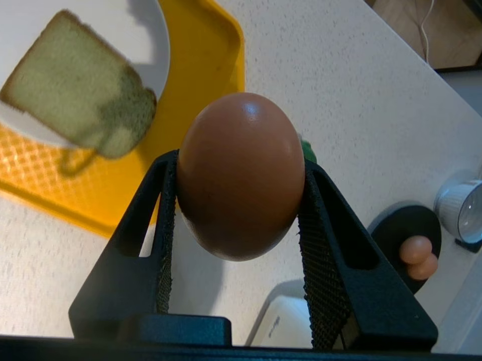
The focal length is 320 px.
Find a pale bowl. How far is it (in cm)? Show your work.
Pixel: (471, 210)
Endpoints: (453, 236), (479, 179)
Apparent span = √((479 - 453)² + (236 - 179)²) = 63 px
True span ≈ 11.2 cm
Distance = focal length · true span / apparent span = 320 · 11.2 / 63 = 56.9 cm
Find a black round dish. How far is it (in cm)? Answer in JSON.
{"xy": [404, 230], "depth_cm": 59.0}
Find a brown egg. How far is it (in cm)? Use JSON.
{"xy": [240, 175], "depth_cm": 9.7}
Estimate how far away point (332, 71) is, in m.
0.449
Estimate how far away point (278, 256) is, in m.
0.501
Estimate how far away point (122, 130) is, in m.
0.332
